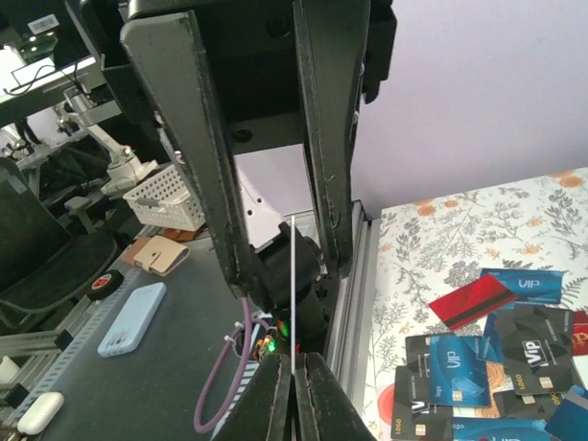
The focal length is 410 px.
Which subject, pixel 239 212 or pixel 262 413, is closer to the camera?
pixel 262 413

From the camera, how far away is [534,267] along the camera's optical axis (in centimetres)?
48.6

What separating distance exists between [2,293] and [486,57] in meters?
2.208

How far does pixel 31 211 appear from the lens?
6.984 feet

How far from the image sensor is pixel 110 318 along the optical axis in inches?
29.11

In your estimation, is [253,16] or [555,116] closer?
[253,16]

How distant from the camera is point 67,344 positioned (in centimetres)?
71.8

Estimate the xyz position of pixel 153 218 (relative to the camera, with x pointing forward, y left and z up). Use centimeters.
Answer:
(96.9, 33.1, 0.5)

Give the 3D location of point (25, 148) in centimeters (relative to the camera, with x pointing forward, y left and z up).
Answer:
(337.9, 223.1, 60.0)

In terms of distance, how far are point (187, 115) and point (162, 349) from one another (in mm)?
577

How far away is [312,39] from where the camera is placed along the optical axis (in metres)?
0.111

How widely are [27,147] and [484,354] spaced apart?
3892 millimetres

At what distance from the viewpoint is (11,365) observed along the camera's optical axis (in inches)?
28.05

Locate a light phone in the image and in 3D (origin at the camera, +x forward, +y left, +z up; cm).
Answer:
[131,321], at (67.6, 27.0, -16.8)

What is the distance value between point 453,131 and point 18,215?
2.179 metres

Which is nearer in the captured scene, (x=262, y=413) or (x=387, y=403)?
(x=262, y=413)

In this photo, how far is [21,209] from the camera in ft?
6.858

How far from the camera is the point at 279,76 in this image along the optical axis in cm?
14.5
